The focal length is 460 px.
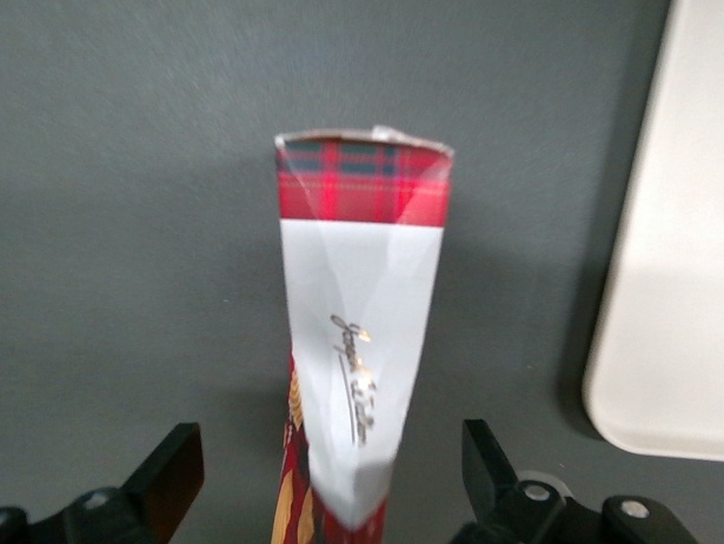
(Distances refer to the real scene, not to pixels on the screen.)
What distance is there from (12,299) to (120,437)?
0.080m

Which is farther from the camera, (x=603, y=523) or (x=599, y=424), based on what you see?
(x=599, y=424)

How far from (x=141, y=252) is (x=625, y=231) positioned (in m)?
0.218

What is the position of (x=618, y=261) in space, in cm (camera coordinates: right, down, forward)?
(11.9, -0.5, 21.0)

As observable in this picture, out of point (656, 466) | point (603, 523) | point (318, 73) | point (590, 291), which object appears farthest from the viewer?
point (656, 466)

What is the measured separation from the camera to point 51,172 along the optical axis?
7.60 inches

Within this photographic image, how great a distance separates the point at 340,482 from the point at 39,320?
0.171m

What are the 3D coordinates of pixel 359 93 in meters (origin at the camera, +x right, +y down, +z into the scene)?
(-0.001, -0.075, 0.192)

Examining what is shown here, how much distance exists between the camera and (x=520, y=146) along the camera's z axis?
0.199 metres

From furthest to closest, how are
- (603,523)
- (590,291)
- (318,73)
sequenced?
(590,291)
(318,73)
(603,523)

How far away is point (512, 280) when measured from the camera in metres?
0.211

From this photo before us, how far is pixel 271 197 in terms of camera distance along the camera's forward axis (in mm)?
199

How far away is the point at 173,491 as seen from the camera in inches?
4.93

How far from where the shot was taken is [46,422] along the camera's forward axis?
8.50 inches

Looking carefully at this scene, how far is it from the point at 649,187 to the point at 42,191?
265 millimetres

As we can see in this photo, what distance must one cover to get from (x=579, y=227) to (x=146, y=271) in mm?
197

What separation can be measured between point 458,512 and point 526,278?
0.128m

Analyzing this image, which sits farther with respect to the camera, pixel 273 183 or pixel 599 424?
pixel 599 424

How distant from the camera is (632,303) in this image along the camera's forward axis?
214 mm

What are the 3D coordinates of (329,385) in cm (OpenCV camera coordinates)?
(-0.8, 2.7, 11.0)

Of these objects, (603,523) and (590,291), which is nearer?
(603,523)

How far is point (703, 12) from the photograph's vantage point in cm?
19.1

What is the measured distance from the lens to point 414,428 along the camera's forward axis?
225 mm
